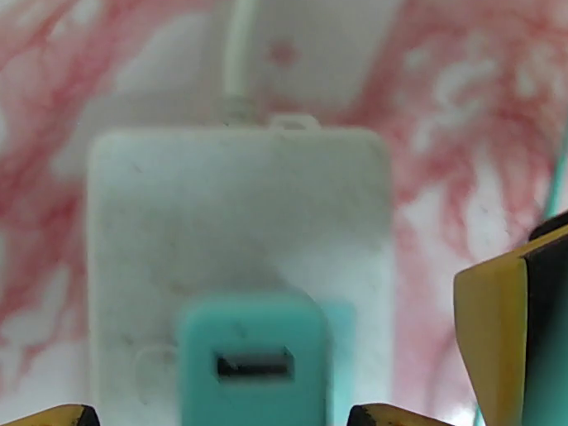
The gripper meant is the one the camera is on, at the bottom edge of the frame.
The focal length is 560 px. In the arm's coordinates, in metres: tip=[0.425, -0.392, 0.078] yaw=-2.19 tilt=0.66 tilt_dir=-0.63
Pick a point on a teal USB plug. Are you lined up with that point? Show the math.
Teal USB plug: at (253, 354)
Where the gripper would land if lowered straight down: (191, 412)
Error right in the image: about 0.010 m
Error up in the image: about 0.011 m
Image right, in the arm's axes = (cos(yaw), sin(yaw)) = (cos(-2.19), sin(-2.19)) = (-0.580, -0.814)
Image up, in the arm's axes = (-sin(yaw), cos(yaw)) = (0.814, -0.580)
Move = error right * image right + error up * image up = 0.010 * (-0.580, -0.814) + 0.011 * (0.814, -0.580) = (0.003, -0.015) m
Target = tip + move = (0.425, -0.392) + (0.003, -0.015) = (0.428, -0.407) m
Length of the move = sqrt(0.003^2 + (-0.015)^2) = 0.015 m
Lined up (within 0.02 m)? 0.015 < 0.02, so yes
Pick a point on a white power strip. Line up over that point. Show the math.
White power strip: at (193, 213)
Where the gripper would land if lowered straight down: (191, 412)
Error right in the image: about 0.000 m
Error up in the image: about 0.039 m
Image right, in the arm's axes = (cos(yaw), sin(yaw)) = (cos(-2.19), sin(-2.19)) = (-0.580, -0.814)
Image up, in the arm's axes = (-sin(yaw), cos(yaw)) = (0.814, -0.580)
Move = error right * image right + error up * image up = 0.000 * (-0.580, -0.814) + 0.039 * (0.814, -0.580) = (0.032, -0.023) m
Target = tip + move = (0.425, -0.392) + (0.032, -0.023) = (0.457, -0.415) m
Length of the move = sqrt(0.032^2 + (-0.023)^2) = 0.039 m
Already lined up (within 0.02 m)? 0.039 >= 0.02, so no
